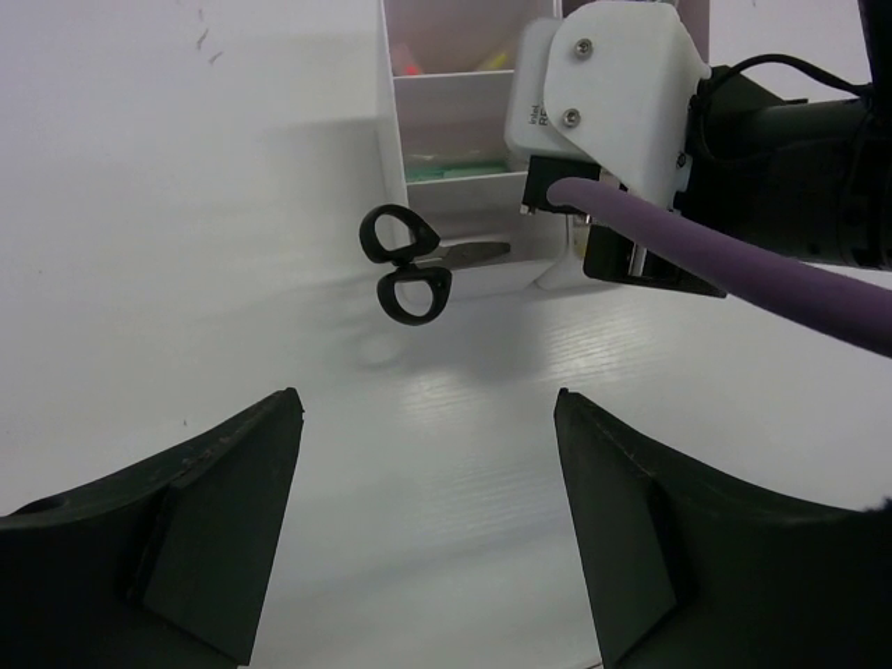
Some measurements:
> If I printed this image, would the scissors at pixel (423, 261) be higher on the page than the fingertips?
yes
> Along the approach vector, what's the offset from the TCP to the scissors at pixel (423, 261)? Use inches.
~5.9 in
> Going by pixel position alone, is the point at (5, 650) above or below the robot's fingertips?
below
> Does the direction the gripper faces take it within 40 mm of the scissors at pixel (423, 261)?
no
